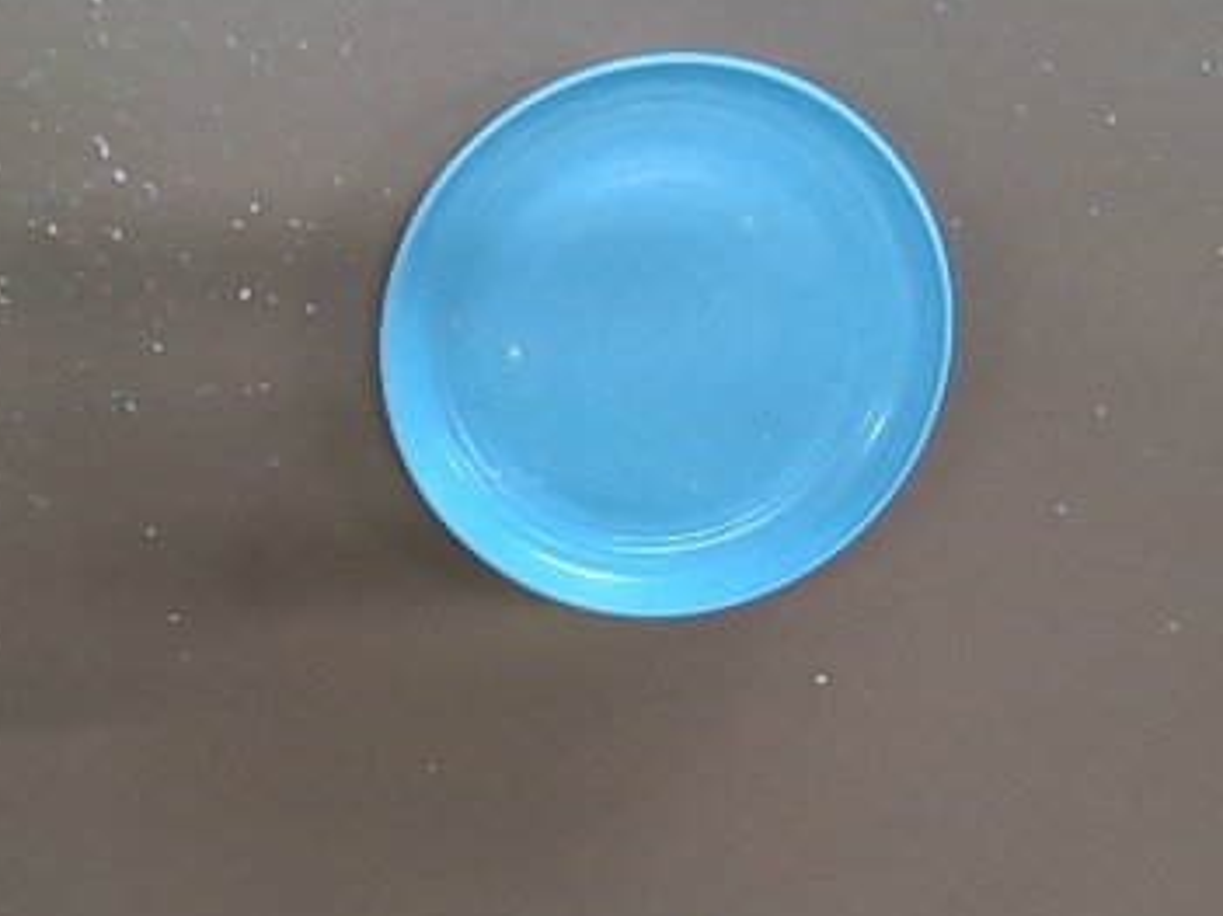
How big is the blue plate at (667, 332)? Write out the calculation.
True span: about 19.8 cm
Edges: (462, 538), (871, 130)
Span in the image = sqrt((871 - 462)^2 + (538 - 130)^2) = 578 px
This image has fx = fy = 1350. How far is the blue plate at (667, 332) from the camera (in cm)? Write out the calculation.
Distance from the camera = focal length * true span / span in the image = 1350 * 19.8 / 578 = 46.2 cm
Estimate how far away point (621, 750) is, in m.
0.55
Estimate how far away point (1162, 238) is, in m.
0.49
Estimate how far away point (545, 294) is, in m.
0.47
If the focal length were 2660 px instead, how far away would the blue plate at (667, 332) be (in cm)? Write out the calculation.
Distance from the camera = focal length * true span / span in the image = 2660 * 19.8 / 578 = 91.1 cm
